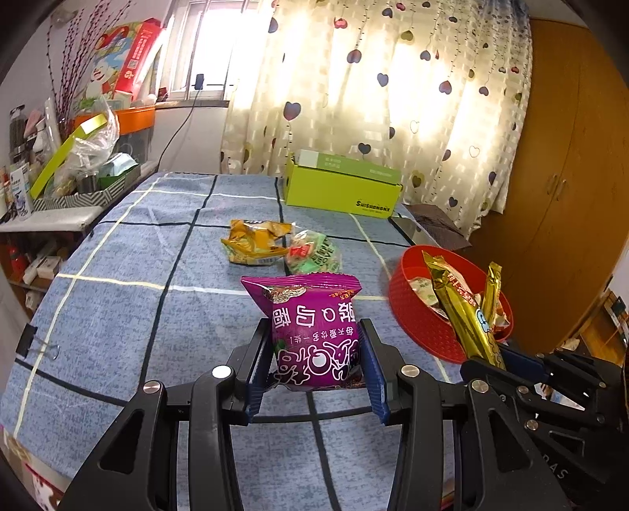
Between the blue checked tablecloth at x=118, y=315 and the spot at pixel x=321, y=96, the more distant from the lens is the spot at pixel x=321, y=96.
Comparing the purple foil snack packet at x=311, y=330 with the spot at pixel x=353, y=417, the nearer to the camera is the purple foil snack packet at x=311, y=330.
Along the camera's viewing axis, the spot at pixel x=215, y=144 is 722 millimeters out.
